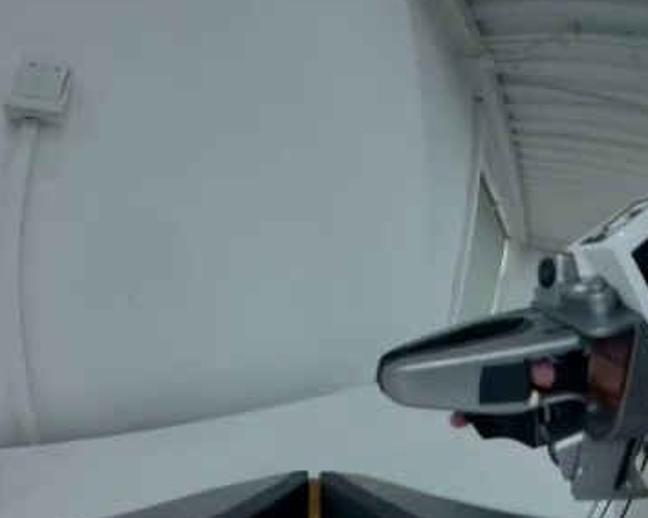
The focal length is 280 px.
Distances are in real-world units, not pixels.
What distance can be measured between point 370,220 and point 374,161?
189mm

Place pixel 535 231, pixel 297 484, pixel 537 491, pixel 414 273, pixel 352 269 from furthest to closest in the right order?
1. pixel 535 231
2. pixel 414 273
3. pixel 352 269
4. pixel 537 491
5. pixel 297 484

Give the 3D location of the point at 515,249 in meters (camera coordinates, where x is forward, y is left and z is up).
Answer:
(4.403, -3.327, 0.313)

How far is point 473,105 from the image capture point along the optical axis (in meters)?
1.79

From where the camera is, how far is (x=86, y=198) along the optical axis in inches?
13.68

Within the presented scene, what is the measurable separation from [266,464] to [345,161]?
0.75 m

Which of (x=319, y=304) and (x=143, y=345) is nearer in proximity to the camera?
(x=143, y=345)

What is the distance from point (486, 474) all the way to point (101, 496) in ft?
1.88

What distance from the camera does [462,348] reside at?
125mm

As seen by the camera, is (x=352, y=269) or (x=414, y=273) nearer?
(x=352, y=269)

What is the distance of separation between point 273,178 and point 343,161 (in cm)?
25.5

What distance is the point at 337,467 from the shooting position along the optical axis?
331 mm

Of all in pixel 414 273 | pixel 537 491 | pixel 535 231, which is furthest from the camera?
pixel 535 231

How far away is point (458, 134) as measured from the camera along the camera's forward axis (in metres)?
1.56

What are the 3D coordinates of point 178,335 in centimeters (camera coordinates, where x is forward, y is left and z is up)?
(45.3, 26.7, -13.0)

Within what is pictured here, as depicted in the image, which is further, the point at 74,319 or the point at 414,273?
the point at 414,273

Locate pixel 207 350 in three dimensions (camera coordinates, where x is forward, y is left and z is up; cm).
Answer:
(49.6, 23.2, -17.3)

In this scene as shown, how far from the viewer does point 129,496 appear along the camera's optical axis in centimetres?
20.0

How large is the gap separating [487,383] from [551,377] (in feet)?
0.10

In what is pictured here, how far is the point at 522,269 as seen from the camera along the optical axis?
14.015ft

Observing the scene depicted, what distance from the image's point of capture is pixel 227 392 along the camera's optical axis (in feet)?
1.72

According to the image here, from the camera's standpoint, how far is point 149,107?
40.8cm

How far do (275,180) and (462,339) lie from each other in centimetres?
53.4
